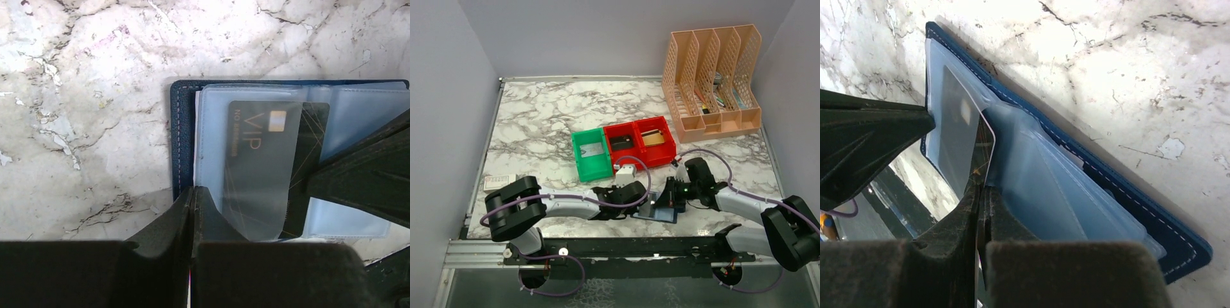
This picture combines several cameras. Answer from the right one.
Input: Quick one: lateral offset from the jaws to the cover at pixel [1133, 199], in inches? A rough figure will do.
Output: right by 2 inches
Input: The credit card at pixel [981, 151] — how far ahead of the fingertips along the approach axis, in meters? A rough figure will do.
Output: approx. 0.01 meters
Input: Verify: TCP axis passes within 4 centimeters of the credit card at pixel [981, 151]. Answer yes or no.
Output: yes
